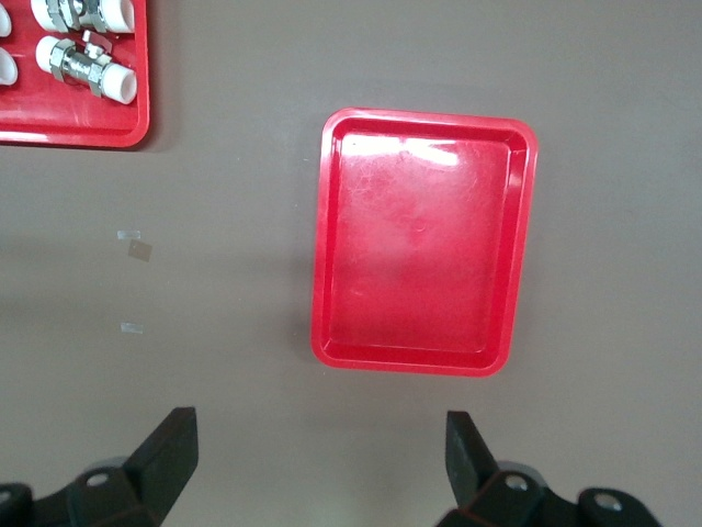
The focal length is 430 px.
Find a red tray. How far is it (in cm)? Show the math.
Position in the image: (425, 192)
Opposite edges: (413, 371), (432, 114)
Apparent size = sqrt((432 - 413)^2 + (371 - 114)^2) = 258 px
Real size ≈ 32.8 cm
Depth = focal length * real size / apparent size = 430 * 32.8 / 258 = 54.7 cm
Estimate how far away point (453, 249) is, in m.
0.565
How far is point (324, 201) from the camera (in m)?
0.527
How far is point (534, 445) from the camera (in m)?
0.615
